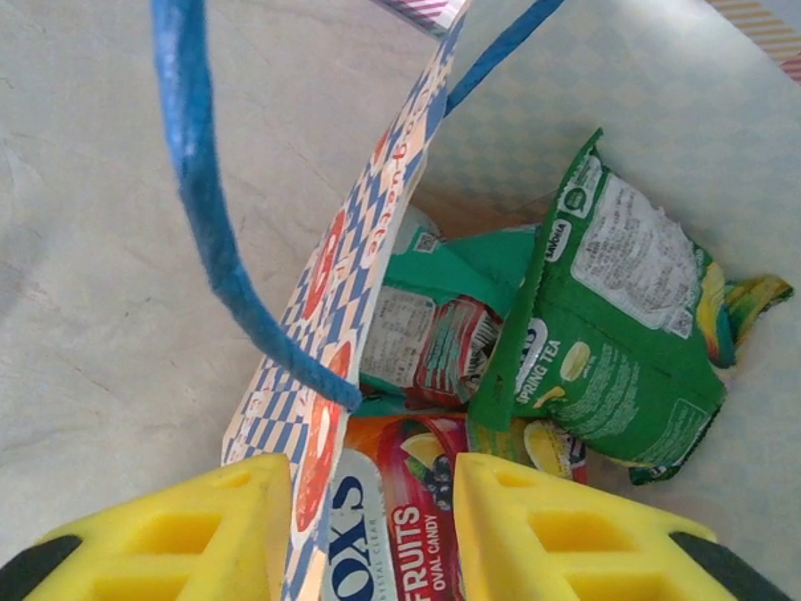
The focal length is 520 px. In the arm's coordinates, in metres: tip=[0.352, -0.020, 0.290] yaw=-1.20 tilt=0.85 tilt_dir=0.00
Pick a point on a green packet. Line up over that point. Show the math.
Green packet: at (625, 328)
Where the gripper would land: (340, 478)
Gap right in the picture ≈ 0.158 m
Gap up in the picture ≈ 0.059 m
Picture right, in the arm's axes = (cos(yaw), sin(yaw)) = (cos(-1.20), sin(-1.20)) = (0.362, -0.932)
Picture up, in the arm's axes = (-sin(yaw), cos(yaw)) = (0.932, 0.362)
Move = gap right * picture right + gap up * picture up = 0.158 * (0.362, -0.932) + 0.059 * (0.932, 0.362) = (0.112, -0.126) m
Target = tip + move = (0.352, -0.020) + (0.112, -0.126) = (0.464, -0.146) m
Distance to move = sqrt(0.112^2 + (-0.126)^2) = 0.169 m
Lined up before moving (within 0.02 m)? 0.169 >= 0.02, so no
